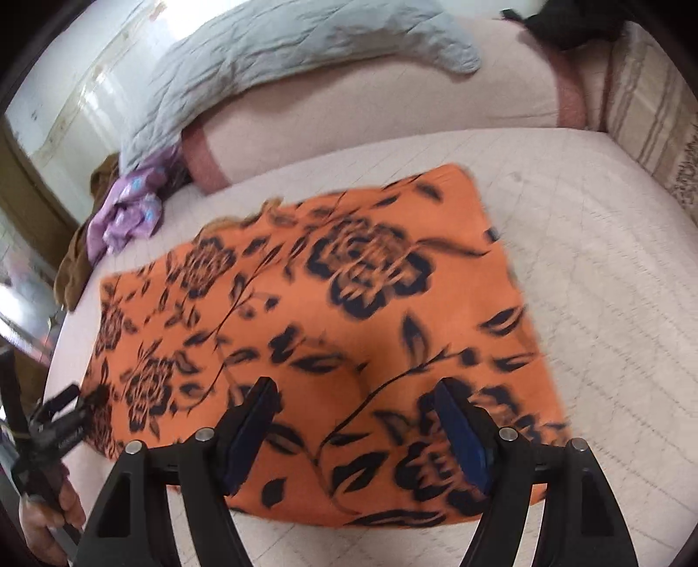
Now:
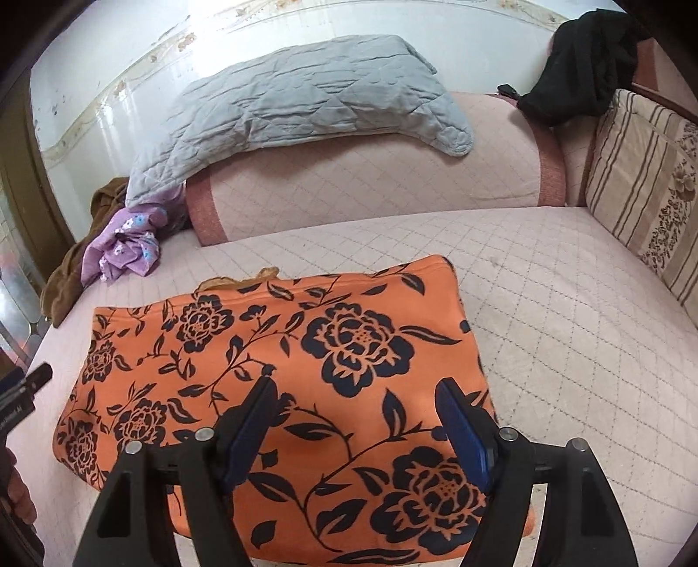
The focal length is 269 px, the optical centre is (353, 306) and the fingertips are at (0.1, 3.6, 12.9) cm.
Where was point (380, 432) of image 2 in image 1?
[400, 363]
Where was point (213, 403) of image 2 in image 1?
[217, 348]
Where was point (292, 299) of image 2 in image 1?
[295, 224]
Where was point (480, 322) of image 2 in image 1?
[507, 237]
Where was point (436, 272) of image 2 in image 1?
[454, 180]
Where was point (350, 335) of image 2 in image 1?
[359, 252]
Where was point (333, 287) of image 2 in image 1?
[339, 204]
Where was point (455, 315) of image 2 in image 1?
[479, 225]
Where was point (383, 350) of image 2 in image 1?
[399, 267]
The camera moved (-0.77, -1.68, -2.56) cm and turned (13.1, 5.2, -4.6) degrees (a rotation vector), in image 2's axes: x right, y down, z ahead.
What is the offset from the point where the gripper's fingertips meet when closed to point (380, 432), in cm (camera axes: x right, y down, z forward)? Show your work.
In image 1: (400, 363)
Lens distortion: small
Without the rotation = (400, 363) rotated by (-13.1, -5.2, 4.6) degrees = (370, 434)
Disparity in x = 370 - 380 = -10 px
Pixels from centre = 370 - 353 = 17 px
Depth = (focal length × move right - pixels from centre × move ahead) / disparity = (269 × (-0.77) - 17 × (-2.56)) / (-10) = (-207.13 - (-43.52)) / (-10) = -163.61 / (-10) = 16.4 cm
Right of the camera ≈ 1.8 cm
Down from the camera ≈ 8.4 cm
Offset = (right, down, depth) - fingertips = (1.8, 8.4, 16.4) - (0.1, 3.6, 12.9) = (1.7, 4.8, 3.5) cm
Between the fingers? no
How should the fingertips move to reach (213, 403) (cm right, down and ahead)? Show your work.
In image 1: (217, 348)
Lens distortion: too large to triangulate
Depth by eye ≈ 18.3 cm
Right of the camera ≈ -11.2 cm
Down from the camera ≈ 7.7 cm
Offset = (right, down, depth) - fingertips = (-11.2, 7.7, 18.3) - (0.1, 3.6, 12.9) = (-11.3, 4.1, 5.4) cm
Between the fingers? no
